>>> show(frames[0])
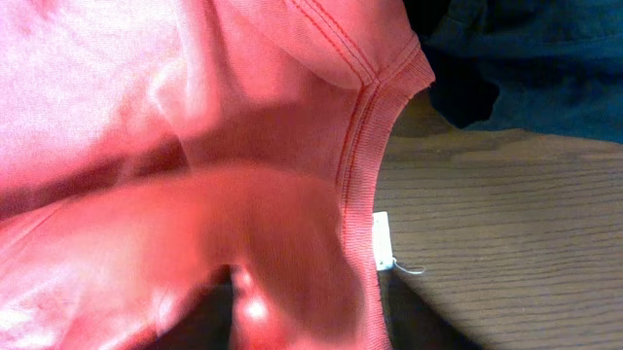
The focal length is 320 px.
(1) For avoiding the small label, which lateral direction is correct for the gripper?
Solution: left
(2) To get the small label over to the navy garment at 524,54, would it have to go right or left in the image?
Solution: right
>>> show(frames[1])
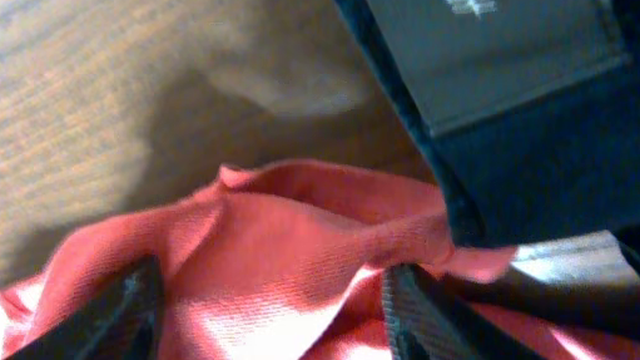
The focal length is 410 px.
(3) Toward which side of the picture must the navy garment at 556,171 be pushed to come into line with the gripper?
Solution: left
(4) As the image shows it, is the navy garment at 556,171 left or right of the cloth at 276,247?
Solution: right
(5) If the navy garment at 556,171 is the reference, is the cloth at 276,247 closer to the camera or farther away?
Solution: farther
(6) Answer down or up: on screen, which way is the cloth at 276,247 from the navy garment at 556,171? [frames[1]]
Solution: down
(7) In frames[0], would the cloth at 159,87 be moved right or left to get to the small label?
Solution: right
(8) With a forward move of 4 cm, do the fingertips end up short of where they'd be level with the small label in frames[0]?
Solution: yes
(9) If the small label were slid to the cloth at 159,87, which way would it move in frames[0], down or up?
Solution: up
